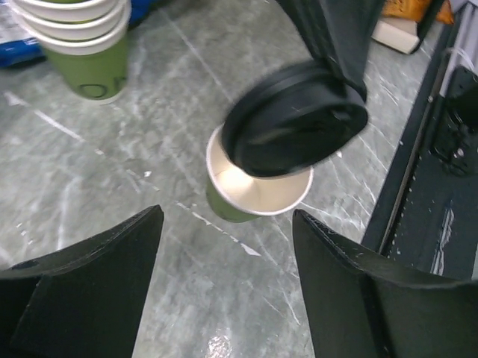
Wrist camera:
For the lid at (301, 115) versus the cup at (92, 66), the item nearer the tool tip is the lid.
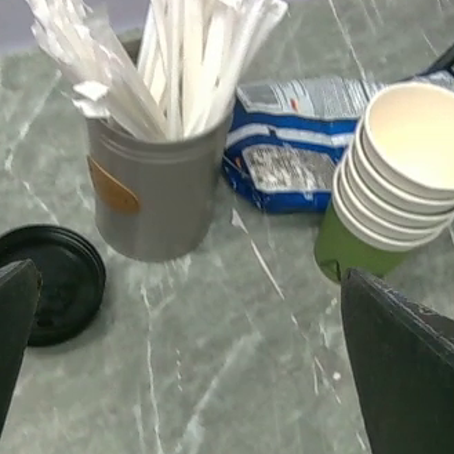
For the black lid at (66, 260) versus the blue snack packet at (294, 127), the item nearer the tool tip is the black lid.
